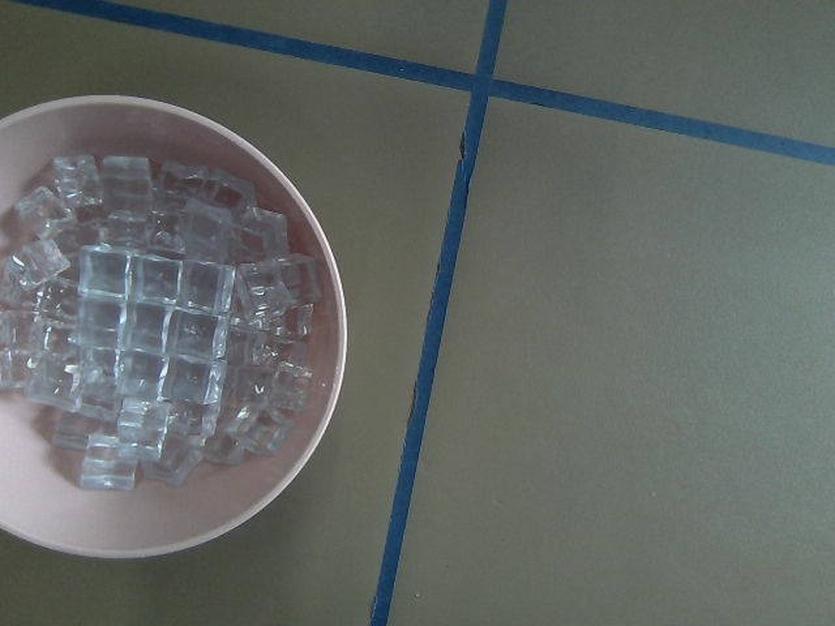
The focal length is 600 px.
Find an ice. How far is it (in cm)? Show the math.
Position in the image: (106, 466)
Endpoints: (106, 488), (113, 436)
Apparent size = sqrt((113 - 106)**2 + (488 - 436)**2) = 52 px
Real size ~ 2.6 cm
Distance = focal length * real size / apparent size = 600 * 2.6 / 52 = 30.0 cm
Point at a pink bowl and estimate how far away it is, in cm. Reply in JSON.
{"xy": [158, 518], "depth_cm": 29.2}
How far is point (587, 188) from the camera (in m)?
0.358
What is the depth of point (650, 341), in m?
0.366
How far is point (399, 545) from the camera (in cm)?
36.9
